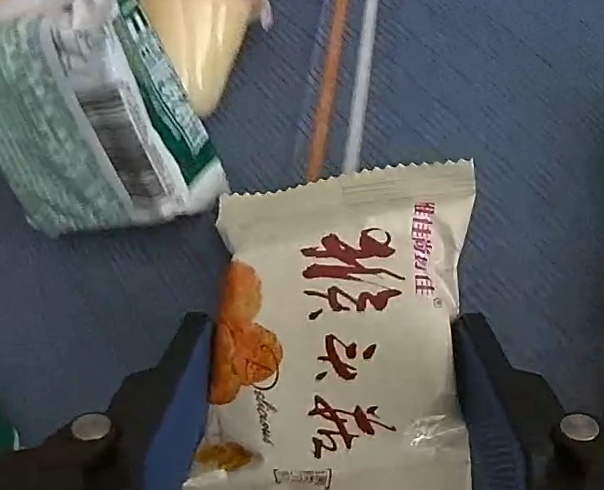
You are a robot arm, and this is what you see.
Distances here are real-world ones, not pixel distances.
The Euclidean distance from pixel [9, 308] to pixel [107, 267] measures 36mm.
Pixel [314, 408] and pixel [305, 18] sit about 117mm from each other.
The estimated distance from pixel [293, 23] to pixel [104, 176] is 80mm.
